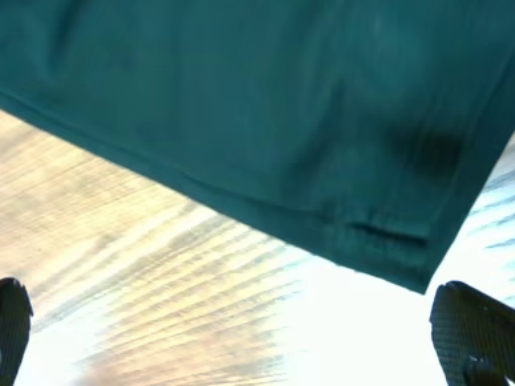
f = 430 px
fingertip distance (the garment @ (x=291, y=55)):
5.7 inches
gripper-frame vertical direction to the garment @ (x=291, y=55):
up
